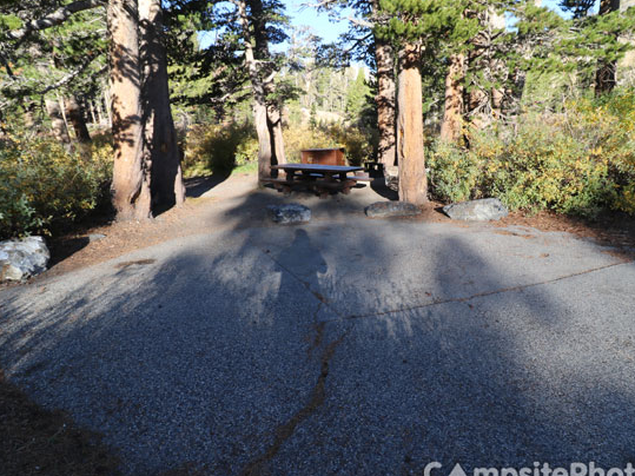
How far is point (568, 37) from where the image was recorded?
7.22 metres

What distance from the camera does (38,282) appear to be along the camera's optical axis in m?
4.86

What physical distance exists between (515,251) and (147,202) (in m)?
7.65

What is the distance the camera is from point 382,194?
1005 cm

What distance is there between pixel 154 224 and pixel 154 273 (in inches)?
126

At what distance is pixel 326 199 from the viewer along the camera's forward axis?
964cm

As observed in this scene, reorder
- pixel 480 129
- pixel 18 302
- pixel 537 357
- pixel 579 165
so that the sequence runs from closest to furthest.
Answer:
pixel 537 357
pixel 18 302
pixel 579 165
pixel 480 129

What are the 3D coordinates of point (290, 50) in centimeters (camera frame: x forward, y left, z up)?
(1244, 96, 704)

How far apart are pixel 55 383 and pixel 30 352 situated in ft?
2.30

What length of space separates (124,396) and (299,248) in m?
3.60

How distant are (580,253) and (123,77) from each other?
9.10 meters

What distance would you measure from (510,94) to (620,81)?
4136mm

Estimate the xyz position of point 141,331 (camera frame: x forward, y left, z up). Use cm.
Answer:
(346, 175, -94)

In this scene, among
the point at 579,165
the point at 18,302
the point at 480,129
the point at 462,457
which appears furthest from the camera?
the point at 480,129

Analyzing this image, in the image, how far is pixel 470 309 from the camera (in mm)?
3553

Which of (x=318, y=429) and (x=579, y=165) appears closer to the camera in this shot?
(x=318, y=429)

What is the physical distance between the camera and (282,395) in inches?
98.4

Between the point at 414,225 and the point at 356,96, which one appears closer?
the point at 414,225

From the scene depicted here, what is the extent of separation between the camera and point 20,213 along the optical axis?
17.9ft

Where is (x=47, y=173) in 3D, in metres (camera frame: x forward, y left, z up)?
(6.71, 5.16, 1.24)

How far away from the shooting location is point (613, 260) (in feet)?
14.8

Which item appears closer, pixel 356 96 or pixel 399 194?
pixel 399 194

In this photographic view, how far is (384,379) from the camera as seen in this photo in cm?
258
